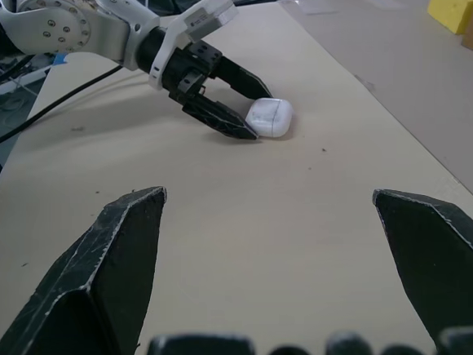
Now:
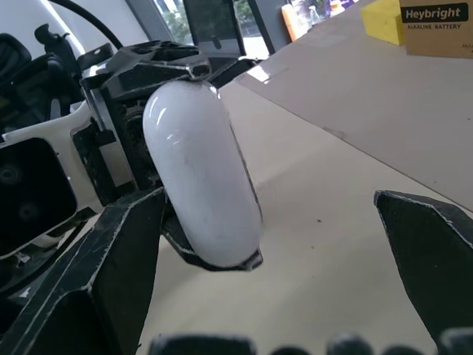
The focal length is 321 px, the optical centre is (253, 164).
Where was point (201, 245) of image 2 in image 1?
moved
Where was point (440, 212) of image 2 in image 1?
on the gripper
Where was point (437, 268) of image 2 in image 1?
on the gripper
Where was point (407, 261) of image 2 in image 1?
on the gripper
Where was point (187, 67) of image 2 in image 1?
moved
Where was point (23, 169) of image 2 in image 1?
out of view
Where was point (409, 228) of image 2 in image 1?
on the gripper
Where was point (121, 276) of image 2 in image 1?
on the gripper
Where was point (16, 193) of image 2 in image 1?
out of view
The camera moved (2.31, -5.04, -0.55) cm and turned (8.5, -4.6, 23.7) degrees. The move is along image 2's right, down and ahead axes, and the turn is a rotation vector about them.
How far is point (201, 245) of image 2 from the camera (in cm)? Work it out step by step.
Match in image 1: it moved, so can't triangulate
Estimated depth ≈ 9.3 cm
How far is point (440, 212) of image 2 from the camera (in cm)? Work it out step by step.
Match in image 1: it moves with the camera, so can't triangulate
Estimated depth ≈ 7.4 cm
